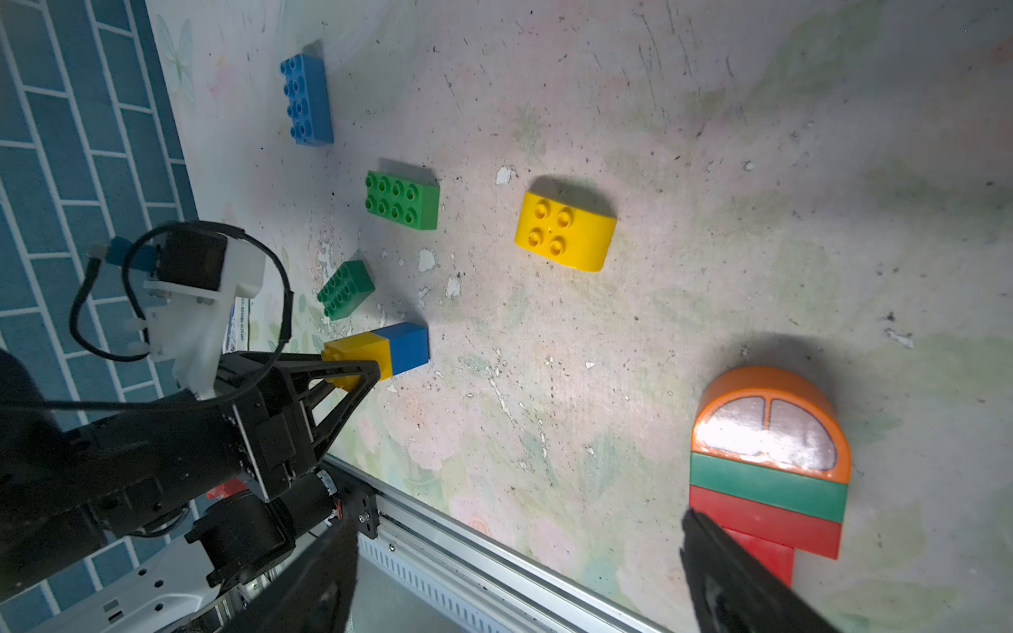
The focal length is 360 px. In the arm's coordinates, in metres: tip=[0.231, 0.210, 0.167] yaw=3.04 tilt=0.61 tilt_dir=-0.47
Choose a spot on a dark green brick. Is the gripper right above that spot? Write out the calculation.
Dark green brick: pixel (350, 286)
Spot straight below the gripper: (653, 358)
Gap right in the image: about -0.275 m
Gap up in the image: about 0.021 m
Image right, in the arm's axes = (cos(yaw), sin(yaw)) = (cos(3.04), sin(3.04)) = (-0.995, 0.101)
Image up, in the arm's axes = (-sin(yaw), cos(yaw)) = (-0.101, -0.995)
Move = gap right * image right + gap up * image up = -0.275 * (-0.995, 0.101) + 0.021 * (-0.101, -0.995) = (0.272, -0.049) m
New position = tip + move = (0.231, 0.210) + (0.272, -0.049) = (0.503, 0.161) m
Length of the move = sqrt(0.272^2 + (-0.049)^2) = 0.276 m
Lined up (within 0.02 m)? 0.276 >= 0.02, so no
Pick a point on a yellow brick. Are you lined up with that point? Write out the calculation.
Yellow brick: pixel (564, 233)
Spot straight below the gripper: (653, 358)
Gap right in the image: about -0.052 m
Gap up in the image: about 0.070 m
Image right, in the arm's axes = (cos(yaw), sin(yaw)) = (cos(3.04), sin(3.04)) = (-0.995, 0.101)
Image up, in the arm's axes = (-sin(yaw), cos(yaw)) = (-0.101, -0.995)
Move = gap right * image right + gap up * image up = -0.052 * (-0.995, 0.101) + 0.070 * (-0.101, -0.995) = (0.045, -0.075) m
New position = tip + move = (0.231, 0.210) + (0.045, -0.075) = (0.276, 0.135) m
Length of the move = sqrt(0.045^2 + (-0.075)^2) = 0.087 m
Lined up (within 0.02 m)? 0.087 >= 0.02, so no
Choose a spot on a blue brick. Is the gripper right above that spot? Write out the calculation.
Blue brick: pixel (304, 75)
Spot straight below the gripper: (653, 358)
Gap right in the image: about -0.308 m
Gap up in the image: about 0.194 m
Image right, in the arm's axes = (cos(yaw), sin(yaw)) = (cos(3.04), sin(3.04)) = (-0.995, 0.101)
Image up, in the arm's axes = (-sin(yaw), cos(yaw)) = (-0.101, -0.995)
Move = gap right * image right + gap up * image up = -0.308 * (-0.995, 0.101) + 0.194 * (-0.101, -0.995) = (0.287, -0.224) m
New position = tip + move = (0.231, 0.210) + (0.287, -0.224) = (0.518, -0.014) m
Length of the move = sqrt(0.287^2 + (-0.224)^2) = 0.364 m
Lined up (within 0.02 m)? 0.364 >= 0.02, so no
